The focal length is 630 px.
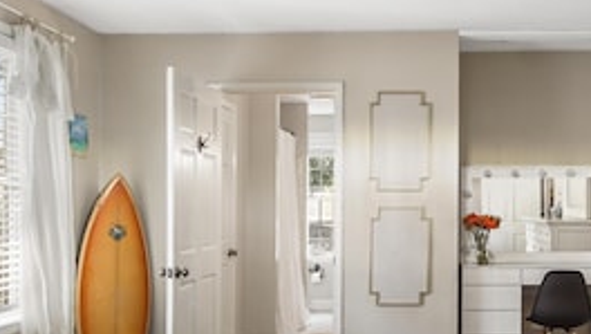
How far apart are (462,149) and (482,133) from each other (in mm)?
200

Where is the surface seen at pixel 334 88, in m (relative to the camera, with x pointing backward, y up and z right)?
(-4.49, 0.54, 0.30)

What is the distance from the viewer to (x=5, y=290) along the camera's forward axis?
3927mm

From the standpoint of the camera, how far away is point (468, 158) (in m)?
4.81

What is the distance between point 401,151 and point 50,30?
2.29 m

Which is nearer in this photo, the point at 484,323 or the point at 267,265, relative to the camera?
the point at 484,323

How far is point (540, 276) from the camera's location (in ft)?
13.8

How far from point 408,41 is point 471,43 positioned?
515mm

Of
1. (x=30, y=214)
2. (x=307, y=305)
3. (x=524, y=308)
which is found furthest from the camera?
(x=307, y=305)

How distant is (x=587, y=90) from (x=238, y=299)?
343 cm

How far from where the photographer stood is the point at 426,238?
169 inches

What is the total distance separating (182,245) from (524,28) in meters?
2.62

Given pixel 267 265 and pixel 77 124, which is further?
pixel 267 265

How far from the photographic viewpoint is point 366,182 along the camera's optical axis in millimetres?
4445

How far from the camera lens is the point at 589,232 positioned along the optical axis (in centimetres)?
454

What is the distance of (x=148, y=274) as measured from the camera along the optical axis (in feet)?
14.9

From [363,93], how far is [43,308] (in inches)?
93.2

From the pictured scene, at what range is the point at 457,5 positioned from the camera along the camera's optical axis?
377cm

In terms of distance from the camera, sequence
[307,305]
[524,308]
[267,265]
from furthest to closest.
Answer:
1. [307,305]
2. [267,265]
3. [524,308]

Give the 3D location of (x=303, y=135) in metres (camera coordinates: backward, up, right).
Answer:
(-6.69, 0.32, 0.12)

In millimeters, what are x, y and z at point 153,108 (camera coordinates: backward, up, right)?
(-4729, 394, -945)

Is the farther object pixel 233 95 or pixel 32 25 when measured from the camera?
pixel 233 95

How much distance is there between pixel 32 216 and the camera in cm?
385
